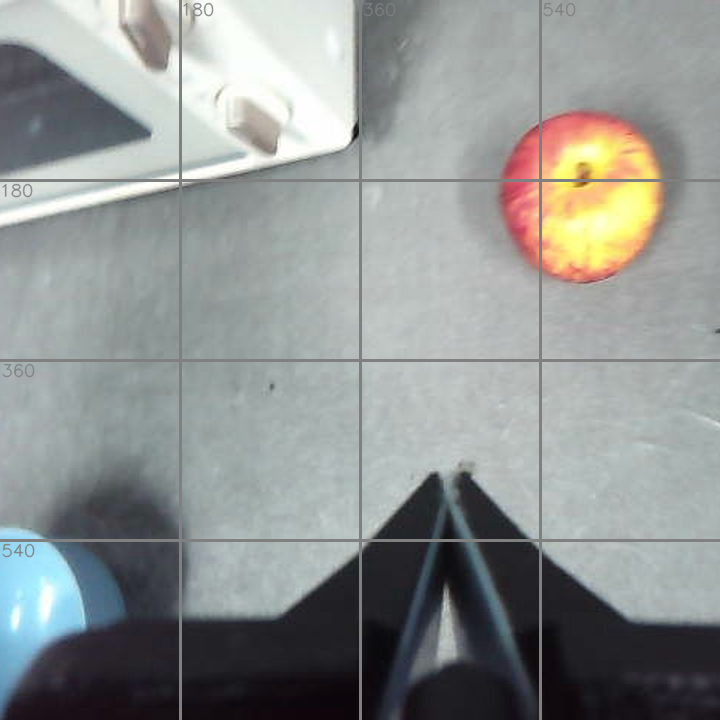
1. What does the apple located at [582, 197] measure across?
7.2 cm
